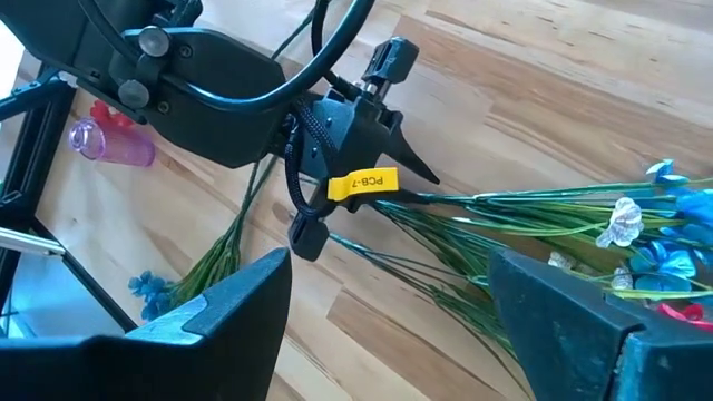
Operator: What's the distance from my viewpoint to point column 380, row 315 (meters)? Roughly is fine. Format: JSON
Robot: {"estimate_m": 0.35}
Operator: Point column 26, row 38 vs point column 508, row 61: is the first one farther from the camera? Format: JSON
Robot: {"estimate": false}
Operator: Estimate how far from the lens point column 450, row 244 is. Use meters. Roughly is fine. Format: JSON
Robot: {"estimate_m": 0.32}
